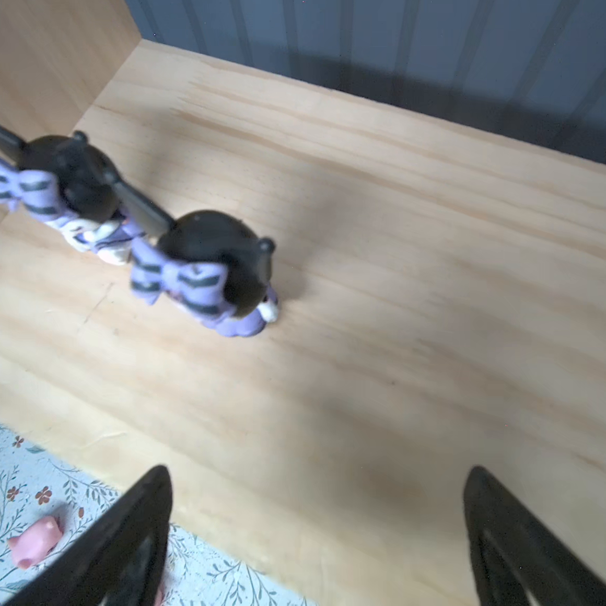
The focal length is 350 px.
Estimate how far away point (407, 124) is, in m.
0.182
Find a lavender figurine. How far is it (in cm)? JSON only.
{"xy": [52, 180], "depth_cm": 11.8}
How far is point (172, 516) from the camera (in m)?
0.126
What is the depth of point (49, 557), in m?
0.364
